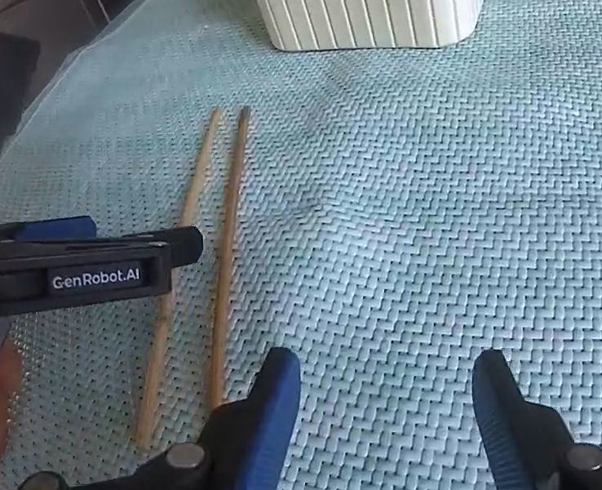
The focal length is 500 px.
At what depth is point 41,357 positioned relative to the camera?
0.812ft

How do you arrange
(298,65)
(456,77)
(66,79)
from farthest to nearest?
(66,79) > (298,65) > (456,77)

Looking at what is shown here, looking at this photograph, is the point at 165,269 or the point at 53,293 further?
the point at 165,269

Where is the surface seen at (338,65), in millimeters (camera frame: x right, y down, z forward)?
(23, -124, 332)

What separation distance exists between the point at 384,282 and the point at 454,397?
6.0cm

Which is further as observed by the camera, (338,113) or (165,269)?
(338,113)

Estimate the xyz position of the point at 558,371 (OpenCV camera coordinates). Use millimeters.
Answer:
(91, 47, 160)

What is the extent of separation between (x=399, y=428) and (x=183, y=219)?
6.61 inches

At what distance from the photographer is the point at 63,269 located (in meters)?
0.16

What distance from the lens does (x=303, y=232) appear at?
236 mm

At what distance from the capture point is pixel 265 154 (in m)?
0.29

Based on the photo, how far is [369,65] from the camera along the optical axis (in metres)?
0.31

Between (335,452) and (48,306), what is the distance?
4.43 inches

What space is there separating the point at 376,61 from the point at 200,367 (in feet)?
0.73

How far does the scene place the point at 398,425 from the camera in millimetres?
170

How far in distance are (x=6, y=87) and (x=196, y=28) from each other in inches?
12.99

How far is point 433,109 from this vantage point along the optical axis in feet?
0.87

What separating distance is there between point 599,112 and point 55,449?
12.92 inches

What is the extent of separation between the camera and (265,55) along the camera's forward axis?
0.38 metres

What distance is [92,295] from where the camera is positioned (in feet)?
0.55

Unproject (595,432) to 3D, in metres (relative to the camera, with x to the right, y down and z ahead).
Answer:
(0.098, 0.066, 0.142)

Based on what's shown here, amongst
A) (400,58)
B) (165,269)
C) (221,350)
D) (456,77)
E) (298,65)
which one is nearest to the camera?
(165,269)

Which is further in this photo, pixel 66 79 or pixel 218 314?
pixel 66 79
